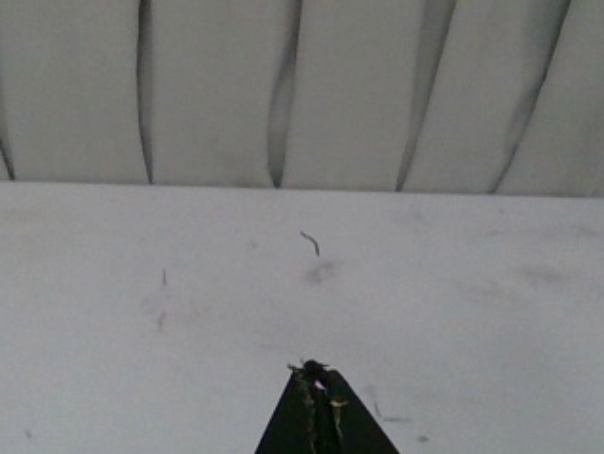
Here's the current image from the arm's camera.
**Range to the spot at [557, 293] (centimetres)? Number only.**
59

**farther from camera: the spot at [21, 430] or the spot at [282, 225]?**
spot at [282, 225]

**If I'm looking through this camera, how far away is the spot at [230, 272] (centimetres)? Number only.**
58

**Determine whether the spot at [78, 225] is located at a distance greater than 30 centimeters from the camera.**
yes

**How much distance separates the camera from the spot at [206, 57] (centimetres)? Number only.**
59

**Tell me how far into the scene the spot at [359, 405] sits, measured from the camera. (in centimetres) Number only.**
9

